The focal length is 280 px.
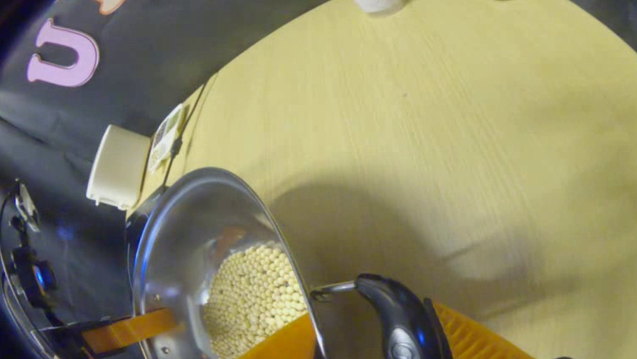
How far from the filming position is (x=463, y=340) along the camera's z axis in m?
0.081

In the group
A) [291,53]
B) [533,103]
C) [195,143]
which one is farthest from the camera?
[195,143]

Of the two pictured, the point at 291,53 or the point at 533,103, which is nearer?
the point at 533,103

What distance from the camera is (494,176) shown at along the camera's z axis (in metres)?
0.164

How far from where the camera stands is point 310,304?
10.5 centimetres

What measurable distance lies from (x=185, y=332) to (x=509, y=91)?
437 millimetres

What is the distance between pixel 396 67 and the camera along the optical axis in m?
0.257

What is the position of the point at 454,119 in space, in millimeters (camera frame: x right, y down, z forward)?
(109, -59, 198)

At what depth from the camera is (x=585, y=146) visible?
0.122 meters

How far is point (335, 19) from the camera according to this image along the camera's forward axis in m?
0.372

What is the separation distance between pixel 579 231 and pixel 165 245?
38.0cm

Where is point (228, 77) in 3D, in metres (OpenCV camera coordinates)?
(-0.200, -0.241, 0.514)

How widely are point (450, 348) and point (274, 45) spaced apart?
1.767 feet

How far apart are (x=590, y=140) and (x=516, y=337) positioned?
6.80 inches

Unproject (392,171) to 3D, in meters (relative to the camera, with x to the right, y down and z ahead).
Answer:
(0.061, -0.008, 0.218)

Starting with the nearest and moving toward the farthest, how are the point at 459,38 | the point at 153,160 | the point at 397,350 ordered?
the point at 397,350
the point at 459,38
the point at 153,160

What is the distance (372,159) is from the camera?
23.5cm

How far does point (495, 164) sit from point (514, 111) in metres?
0.056

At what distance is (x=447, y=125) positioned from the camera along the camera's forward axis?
0.200m

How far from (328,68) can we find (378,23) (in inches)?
4.10

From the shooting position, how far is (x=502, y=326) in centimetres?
12.3

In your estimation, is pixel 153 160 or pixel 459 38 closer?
pixel 459 38
